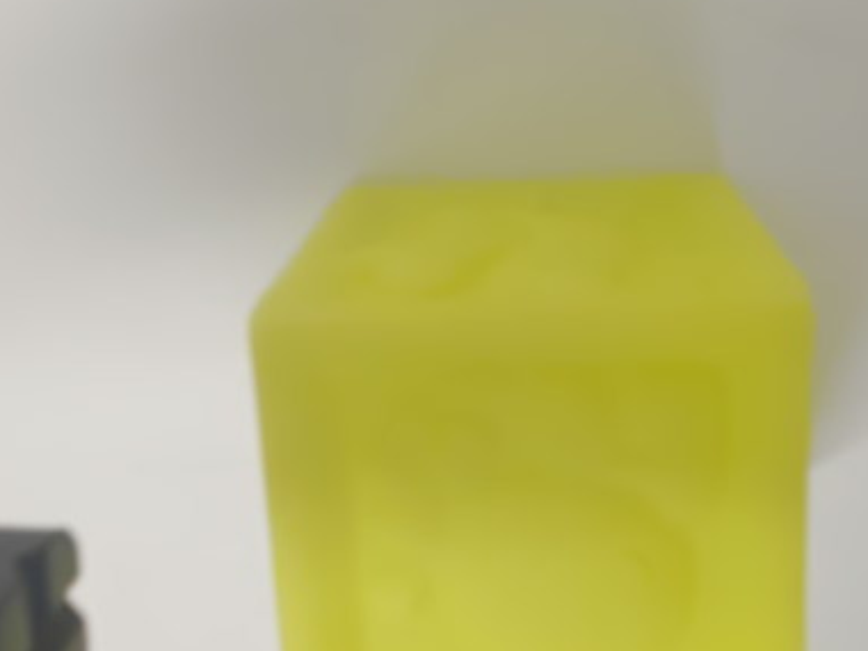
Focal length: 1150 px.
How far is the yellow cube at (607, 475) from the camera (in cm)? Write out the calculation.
True size ~ 5.4 cm
Endpoints: (267, 479), (804, 473)
Apparent size = sqrt((804 - 267)**2 + (479 - 473)**2) = 537 px
Distance from the camera = focal length * true size / apparent size = 1150 * 5.4 / 537 = 11.6 cm
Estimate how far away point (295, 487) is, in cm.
11.7
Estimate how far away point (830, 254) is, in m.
0.16
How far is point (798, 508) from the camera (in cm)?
11.9
